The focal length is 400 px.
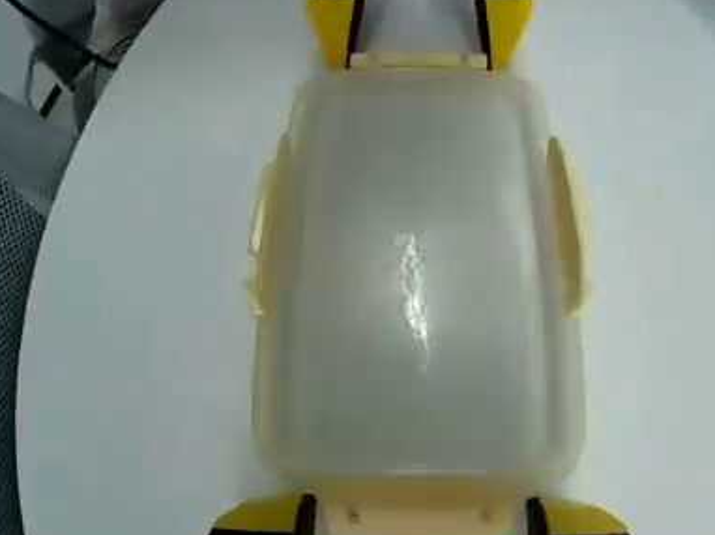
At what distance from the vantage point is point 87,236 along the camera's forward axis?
0.17m

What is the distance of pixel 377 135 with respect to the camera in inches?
6.31

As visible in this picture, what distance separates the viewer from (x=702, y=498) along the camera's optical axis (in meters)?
0.09

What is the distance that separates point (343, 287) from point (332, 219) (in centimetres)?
2.7

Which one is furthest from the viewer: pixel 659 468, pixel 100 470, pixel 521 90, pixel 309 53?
pixel 309 53

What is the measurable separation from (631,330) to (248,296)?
0.14 metres

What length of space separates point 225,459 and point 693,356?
0.18m

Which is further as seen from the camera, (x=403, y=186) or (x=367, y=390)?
(x=403, y=186)

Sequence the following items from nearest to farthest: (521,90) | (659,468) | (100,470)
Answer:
(659,468) → (100,470) → (521,90)

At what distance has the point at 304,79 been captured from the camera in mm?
186

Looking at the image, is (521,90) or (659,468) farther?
(521,90)

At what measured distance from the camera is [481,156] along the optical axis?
15.1cm

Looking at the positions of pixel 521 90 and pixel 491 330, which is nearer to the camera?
pixel 491 330

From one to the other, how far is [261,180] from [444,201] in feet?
0.25

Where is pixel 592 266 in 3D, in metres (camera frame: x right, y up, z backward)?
(0.088, 0.003, -0.131)

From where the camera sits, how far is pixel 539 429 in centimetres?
11.1

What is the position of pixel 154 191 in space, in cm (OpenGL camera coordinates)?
(-9.9, 4.0, -17.4)

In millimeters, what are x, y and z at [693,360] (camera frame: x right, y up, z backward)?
(131, -32, -111)

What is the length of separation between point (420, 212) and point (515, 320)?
52 millimetres

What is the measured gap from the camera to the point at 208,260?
0.15 m

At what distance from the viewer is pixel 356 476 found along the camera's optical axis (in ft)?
0.37

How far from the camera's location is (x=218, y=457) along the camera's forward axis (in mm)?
125

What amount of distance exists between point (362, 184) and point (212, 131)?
3.46 inches
